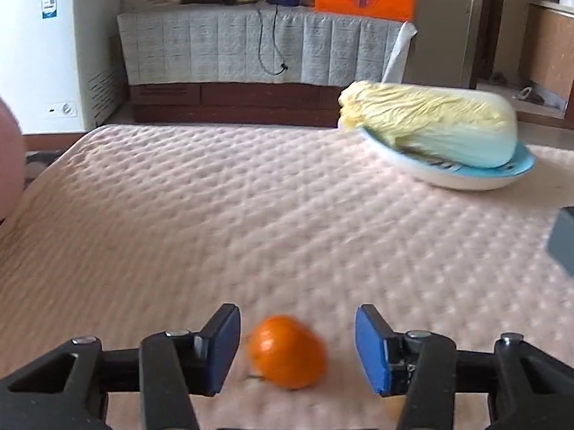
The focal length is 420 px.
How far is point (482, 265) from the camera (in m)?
0.305
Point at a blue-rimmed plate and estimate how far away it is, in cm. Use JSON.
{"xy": [469, 178], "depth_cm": 37.6}
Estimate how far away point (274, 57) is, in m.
1.631
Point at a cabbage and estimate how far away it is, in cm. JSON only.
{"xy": [434, 130], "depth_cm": 41.7}
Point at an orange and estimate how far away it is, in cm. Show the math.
Location: (285, 351)
Endpoints: (268, 382), (306, 325)
Size in pixels = √((306 - 268)² + (382 - 325)²) = 69 px
Actual size ≈ 3.4 cm
Distance = focal length · actual size / size in pixels = 420 · 3.4 / 69 = 20.7 cm
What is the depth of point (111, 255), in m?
0.285
